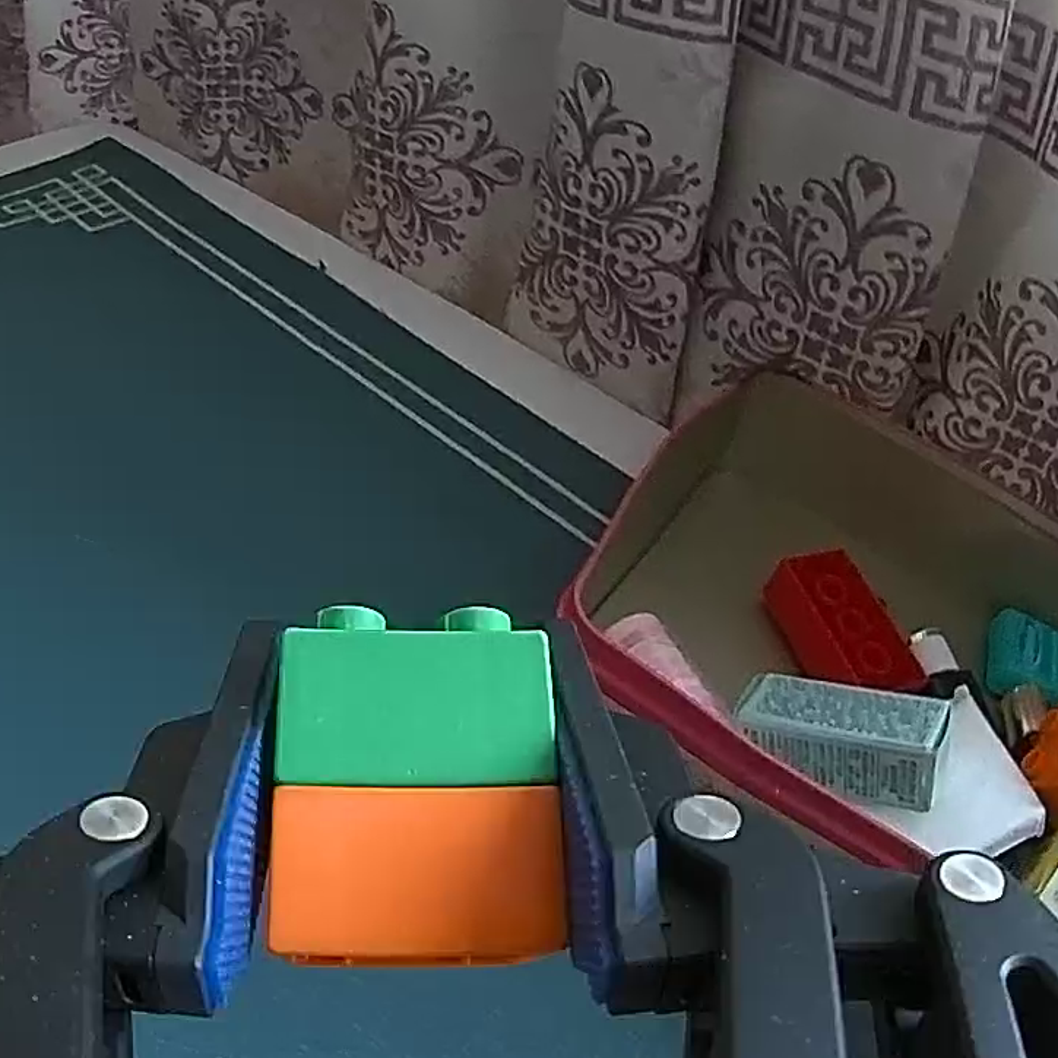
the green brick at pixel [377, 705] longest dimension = 3.1 centimeters
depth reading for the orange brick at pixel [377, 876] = 8.6 centimeters
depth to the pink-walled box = 35.5 centimeters
